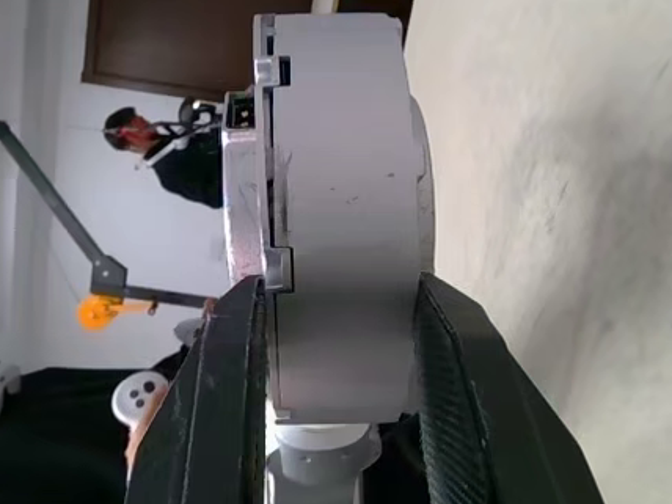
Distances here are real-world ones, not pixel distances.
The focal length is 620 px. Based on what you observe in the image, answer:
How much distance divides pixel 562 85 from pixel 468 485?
0.972 feet

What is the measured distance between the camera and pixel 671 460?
9.02 inches

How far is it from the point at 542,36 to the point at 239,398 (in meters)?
0.343

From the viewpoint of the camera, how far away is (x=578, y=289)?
0.969 feet

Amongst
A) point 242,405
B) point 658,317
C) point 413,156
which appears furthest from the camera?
point 658,317

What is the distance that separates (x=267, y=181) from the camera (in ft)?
0.308

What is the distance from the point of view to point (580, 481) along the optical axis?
0.231 ft

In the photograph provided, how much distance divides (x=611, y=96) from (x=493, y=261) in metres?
0.132

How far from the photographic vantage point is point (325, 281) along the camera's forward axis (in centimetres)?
9.6

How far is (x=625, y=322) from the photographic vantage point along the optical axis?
0.851 feet

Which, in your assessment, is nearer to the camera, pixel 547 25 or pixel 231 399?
pixel 231 399

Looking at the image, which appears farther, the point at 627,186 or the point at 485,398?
the point at 627,186

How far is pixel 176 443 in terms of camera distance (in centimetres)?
6.9

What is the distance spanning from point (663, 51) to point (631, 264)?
8.4 cm

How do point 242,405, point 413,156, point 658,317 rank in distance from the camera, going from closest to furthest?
point 242,405
point 413,156
point 658,317

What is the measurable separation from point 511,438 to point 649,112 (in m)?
0.222

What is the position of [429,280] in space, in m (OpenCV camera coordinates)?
(0.014, 0.004, 0.096)

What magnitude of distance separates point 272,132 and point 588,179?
0.771 feet

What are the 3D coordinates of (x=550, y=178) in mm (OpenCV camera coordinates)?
(109, -38, 332)

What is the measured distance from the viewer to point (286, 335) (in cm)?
10.0

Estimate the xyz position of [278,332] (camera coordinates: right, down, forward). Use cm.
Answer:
(-0.9, 1.3, 10.0)

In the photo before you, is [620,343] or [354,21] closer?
[354,21]

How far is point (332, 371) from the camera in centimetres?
10.5
